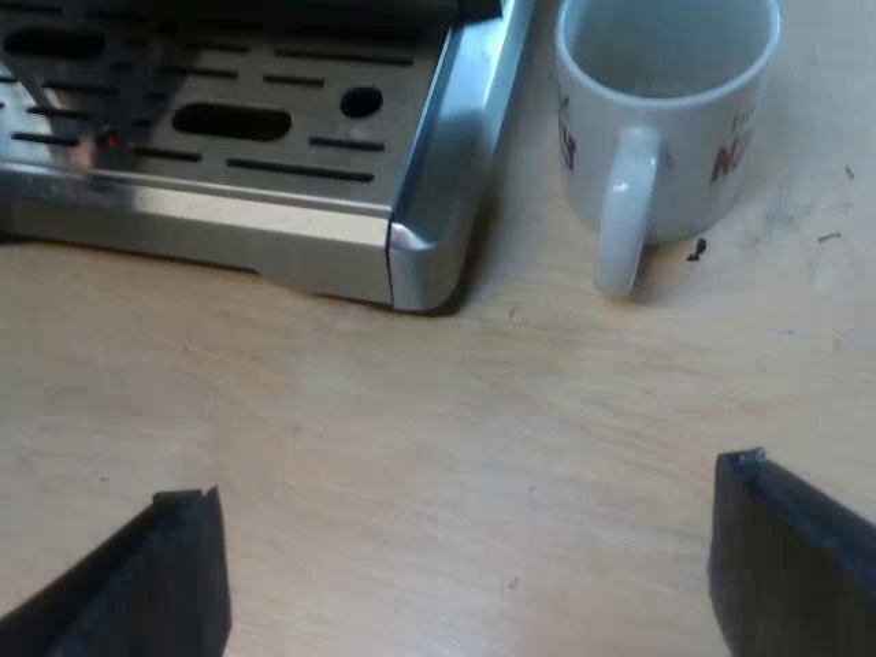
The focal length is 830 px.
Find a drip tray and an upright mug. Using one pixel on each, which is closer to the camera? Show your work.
Drip tray: at (205, 219), depth ~ 35.8 cm
Upright mug: at (671, 137), depth ~ 31.2 cm
Compare the depths: 31.2 < 35.8
Closer: upright mug
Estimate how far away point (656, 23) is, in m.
0.360
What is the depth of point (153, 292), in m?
0.408
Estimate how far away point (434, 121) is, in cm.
36.1
